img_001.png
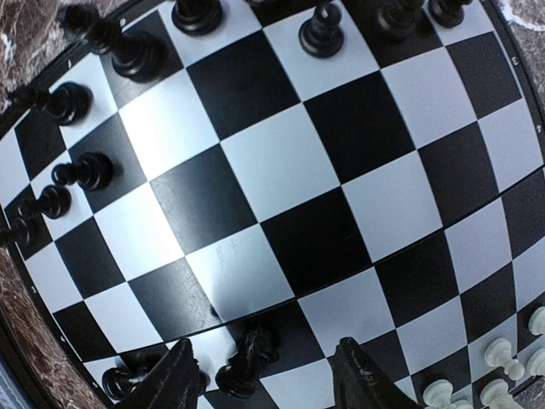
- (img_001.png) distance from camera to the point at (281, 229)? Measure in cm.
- About 10.3 centimeters
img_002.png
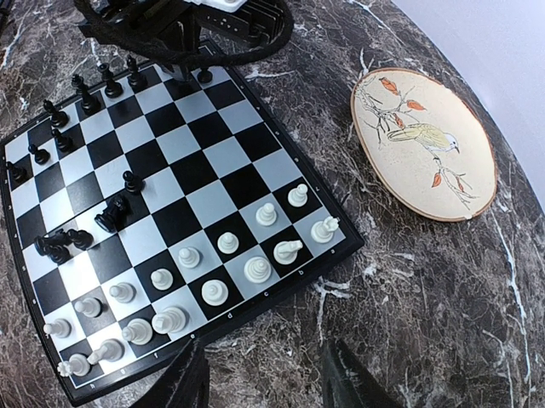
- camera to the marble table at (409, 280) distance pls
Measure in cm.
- About 24.3 centimeters
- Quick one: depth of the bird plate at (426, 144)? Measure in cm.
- About 28.8 centimeters
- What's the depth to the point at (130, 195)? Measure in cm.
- About 22.4 centimeters
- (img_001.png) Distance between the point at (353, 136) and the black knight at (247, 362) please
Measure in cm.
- About 9.2 centimeters
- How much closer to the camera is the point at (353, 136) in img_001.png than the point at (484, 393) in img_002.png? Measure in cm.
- 11.0 centimeters
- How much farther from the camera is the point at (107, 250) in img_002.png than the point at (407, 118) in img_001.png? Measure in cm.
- 11.4 centimeters
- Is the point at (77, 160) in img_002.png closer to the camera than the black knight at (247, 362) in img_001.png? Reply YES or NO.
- NO
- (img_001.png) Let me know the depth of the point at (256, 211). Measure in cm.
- About 10.2 centimeters
